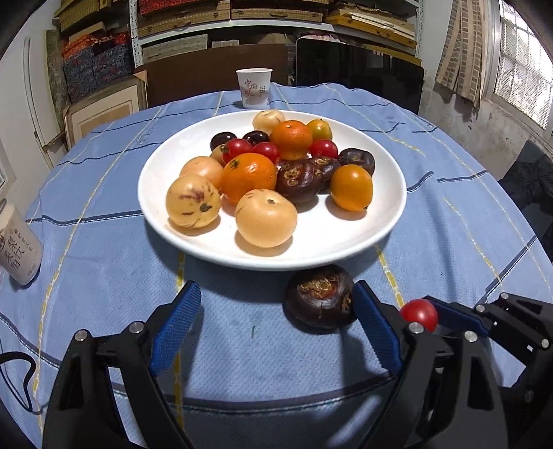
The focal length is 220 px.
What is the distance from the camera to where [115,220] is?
180 millimetres

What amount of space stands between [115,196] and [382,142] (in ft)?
1.29

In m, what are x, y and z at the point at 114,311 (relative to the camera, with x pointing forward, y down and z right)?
(0.118, 0.065, -0.122)

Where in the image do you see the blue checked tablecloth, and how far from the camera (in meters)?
[103,276], 0.137 meters

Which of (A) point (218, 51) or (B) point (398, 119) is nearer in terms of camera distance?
(B) point (398, 119)

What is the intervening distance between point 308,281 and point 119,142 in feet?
1.40

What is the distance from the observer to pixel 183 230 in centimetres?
14.7

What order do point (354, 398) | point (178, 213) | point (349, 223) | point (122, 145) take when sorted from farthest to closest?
point (122, 145), point (349, 223), point (178, 213), point (354, 398)

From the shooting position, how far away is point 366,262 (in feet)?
0.51

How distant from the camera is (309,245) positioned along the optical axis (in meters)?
0.15

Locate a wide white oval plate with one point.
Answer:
(390, 220)

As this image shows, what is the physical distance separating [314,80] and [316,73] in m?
0.05

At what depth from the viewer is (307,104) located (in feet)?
1.39

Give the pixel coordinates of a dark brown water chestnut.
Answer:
[320,297]

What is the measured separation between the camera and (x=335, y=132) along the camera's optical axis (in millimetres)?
258

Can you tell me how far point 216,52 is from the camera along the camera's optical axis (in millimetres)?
882

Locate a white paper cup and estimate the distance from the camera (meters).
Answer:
(254, 88), 0.361 meters

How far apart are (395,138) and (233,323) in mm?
374

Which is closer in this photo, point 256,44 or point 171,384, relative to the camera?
point 171,384

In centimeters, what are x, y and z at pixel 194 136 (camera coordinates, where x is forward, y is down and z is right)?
(23.8, -10.8, -10.1)

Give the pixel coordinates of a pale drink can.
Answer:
[17, 248]

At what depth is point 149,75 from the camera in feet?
2.77
